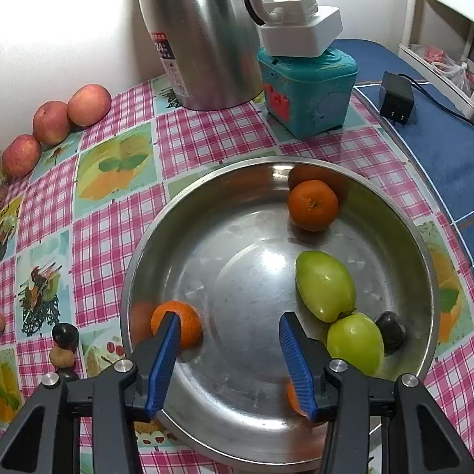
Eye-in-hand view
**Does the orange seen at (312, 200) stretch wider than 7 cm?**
nope

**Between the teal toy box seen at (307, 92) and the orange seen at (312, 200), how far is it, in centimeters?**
9.9

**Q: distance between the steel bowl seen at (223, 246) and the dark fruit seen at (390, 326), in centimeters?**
14.6

